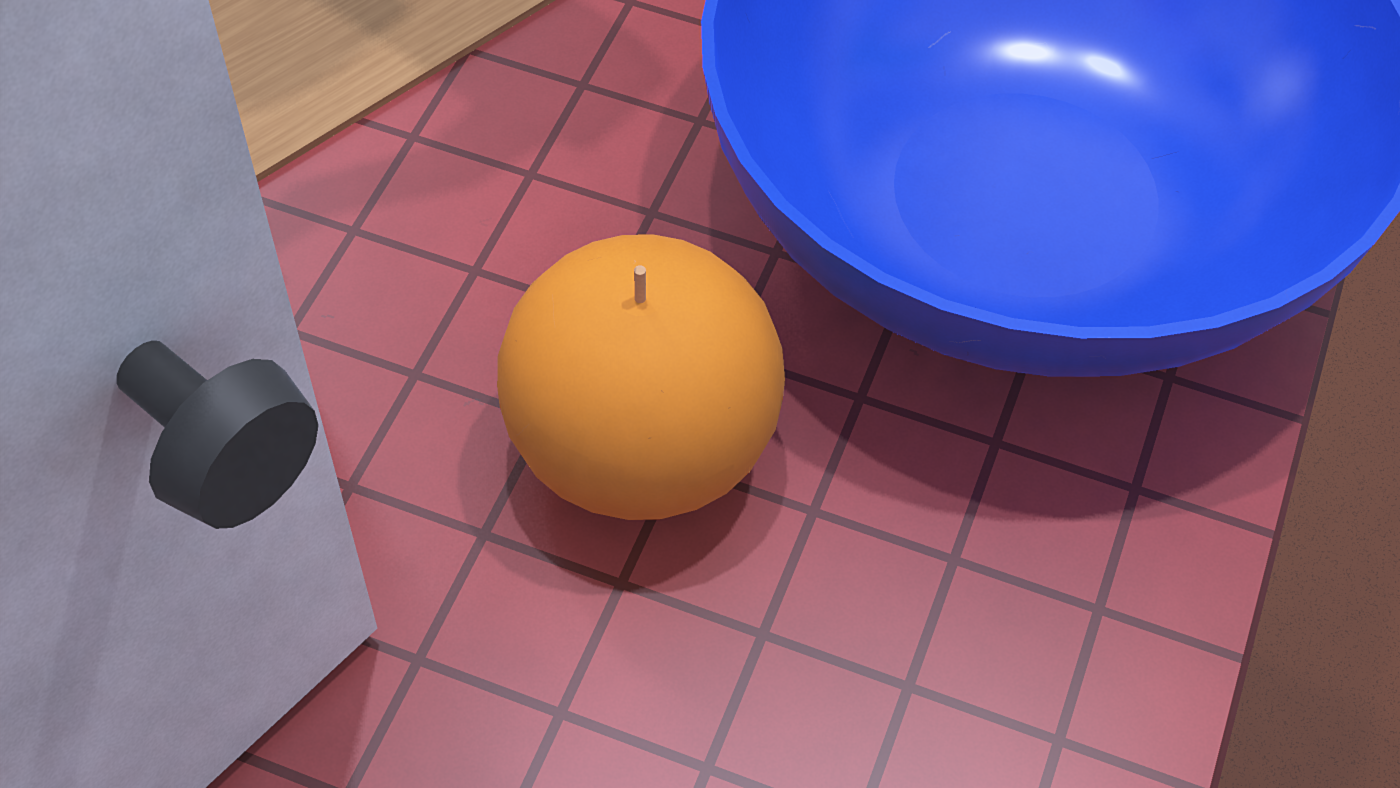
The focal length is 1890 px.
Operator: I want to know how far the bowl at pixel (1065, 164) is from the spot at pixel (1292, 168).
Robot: 6cm
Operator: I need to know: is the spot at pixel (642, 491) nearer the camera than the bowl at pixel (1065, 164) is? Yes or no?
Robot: yes
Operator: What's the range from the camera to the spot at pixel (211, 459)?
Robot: 28cm
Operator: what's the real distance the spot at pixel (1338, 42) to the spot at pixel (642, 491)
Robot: 22cm
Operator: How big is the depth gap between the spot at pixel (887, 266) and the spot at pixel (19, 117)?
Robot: 24cm
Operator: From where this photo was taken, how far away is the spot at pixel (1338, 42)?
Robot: 49cm
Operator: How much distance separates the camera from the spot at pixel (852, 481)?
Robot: 46cm
